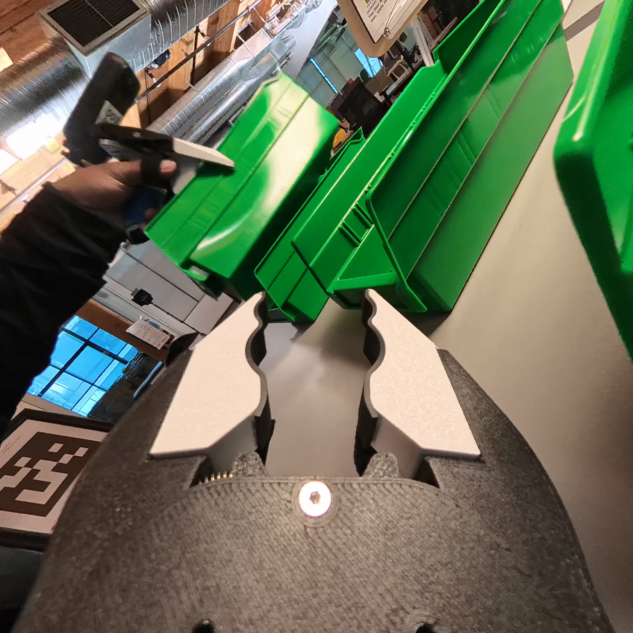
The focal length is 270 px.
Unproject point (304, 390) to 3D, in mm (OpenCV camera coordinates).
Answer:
(-12, 73, 263)

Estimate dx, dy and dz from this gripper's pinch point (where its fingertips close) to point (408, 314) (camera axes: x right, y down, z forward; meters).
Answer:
(0.076, 0.013, 0.062)

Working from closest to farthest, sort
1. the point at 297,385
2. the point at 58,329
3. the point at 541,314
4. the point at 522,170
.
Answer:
the point at 541,314 → the point at 522,170 → the point at 297,385 → the point at 58,329

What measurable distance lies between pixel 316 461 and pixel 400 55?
4.458 meters

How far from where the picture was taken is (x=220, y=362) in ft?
0.282

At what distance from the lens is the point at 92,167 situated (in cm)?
29.8

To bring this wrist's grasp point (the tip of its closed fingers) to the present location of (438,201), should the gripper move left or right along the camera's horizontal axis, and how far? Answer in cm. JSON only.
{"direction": "right", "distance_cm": 7.6}

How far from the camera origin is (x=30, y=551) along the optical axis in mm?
426

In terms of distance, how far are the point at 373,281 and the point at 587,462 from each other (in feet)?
0.425

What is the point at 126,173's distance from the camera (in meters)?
0.298

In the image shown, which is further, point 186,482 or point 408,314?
point 408,314

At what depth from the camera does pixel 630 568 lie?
75 millimetres

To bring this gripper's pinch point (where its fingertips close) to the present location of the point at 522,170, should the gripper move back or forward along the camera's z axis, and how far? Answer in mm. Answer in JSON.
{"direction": "forward", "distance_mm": 56}

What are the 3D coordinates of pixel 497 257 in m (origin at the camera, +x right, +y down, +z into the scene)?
(0.125, -0.041, 0.183)

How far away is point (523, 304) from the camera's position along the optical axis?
0.147 metres

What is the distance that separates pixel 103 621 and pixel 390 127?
13.19 inches

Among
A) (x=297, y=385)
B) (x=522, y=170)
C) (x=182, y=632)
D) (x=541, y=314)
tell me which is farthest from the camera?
(x=297, y=385)

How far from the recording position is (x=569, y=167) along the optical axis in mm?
47

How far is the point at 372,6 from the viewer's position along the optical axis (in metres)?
0.472

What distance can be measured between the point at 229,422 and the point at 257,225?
27.3cm

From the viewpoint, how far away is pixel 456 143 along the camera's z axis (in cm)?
16.8

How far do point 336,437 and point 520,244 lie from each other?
0.181 meters

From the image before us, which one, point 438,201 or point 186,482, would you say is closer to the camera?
point 186,482

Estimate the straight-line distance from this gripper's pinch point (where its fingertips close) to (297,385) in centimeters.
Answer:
15.5

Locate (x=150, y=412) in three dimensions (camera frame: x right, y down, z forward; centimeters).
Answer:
(-4.4, 2.5, 7.0)

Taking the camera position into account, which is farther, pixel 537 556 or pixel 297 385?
pixel 297 385
